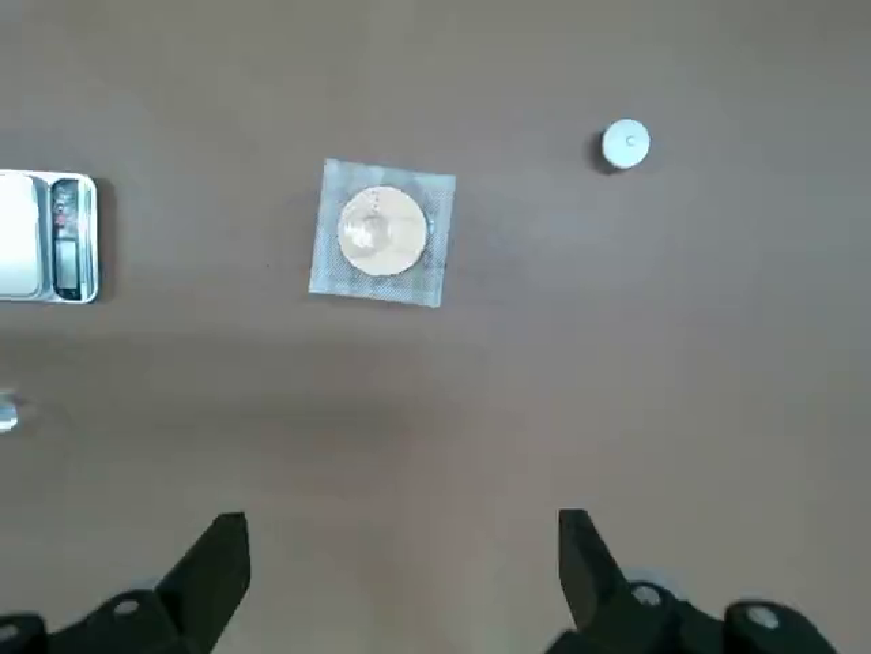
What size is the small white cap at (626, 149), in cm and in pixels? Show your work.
Actual size ≈ 5.3 cm
Edges: (626, 119), (626, 168)
Size in the image = 168 - 119 = 49 px
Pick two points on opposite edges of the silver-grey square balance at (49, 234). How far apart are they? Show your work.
Actual size ≈ 14.9 cm
Edges: (49, 172), (49, 301)
Size in the image = 301 - 172 = 129 px
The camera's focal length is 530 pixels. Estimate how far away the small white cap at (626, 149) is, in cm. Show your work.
Depth = focal length · actual size / size in the image = 530 · 5.3 / 49 = 57.3 cm
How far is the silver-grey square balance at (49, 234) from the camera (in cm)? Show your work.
Depth = focal length · actual size / size in the image = 530 · 14.9 / 129 = 61.2 cm
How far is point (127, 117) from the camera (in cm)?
61.2
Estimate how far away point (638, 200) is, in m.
0.617
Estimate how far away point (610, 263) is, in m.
0.625
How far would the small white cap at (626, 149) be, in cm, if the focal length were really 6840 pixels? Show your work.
Depth = focal length · actual size / size in the image = 6840 · 5.3 / 49 = 739.8 cm
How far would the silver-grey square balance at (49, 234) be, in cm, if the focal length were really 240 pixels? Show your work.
Depth = focal length · actual size / size in the image = 240 · 14.9 / 129 = 27.7 cm
